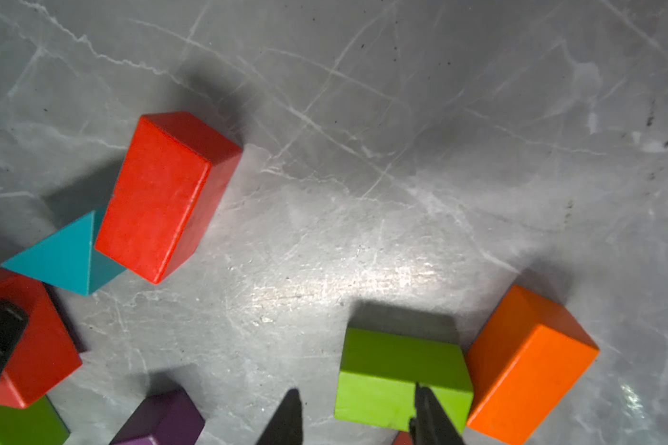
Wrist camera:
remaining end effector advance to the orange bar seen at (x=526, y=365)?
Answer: That'd be 3.5 centimetres.
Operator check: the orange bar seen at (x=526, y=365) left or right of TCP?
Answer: right
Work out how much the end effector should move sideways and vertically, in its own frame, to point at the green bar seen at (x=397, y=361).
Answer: The in-plane displacement from the gripper axis to the green bar seen at (x=397, y=361) amounts to 2.5 centimetres to the right and 3.5 centimetres down.
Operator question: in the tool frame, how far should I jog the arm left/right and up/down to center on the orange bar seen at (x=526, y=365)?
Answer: It's 7.7 centimetres to the right and 2.3 centimetres down.
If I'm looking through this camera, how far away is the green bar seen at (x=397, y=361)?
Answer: About 15.4 centimetres.
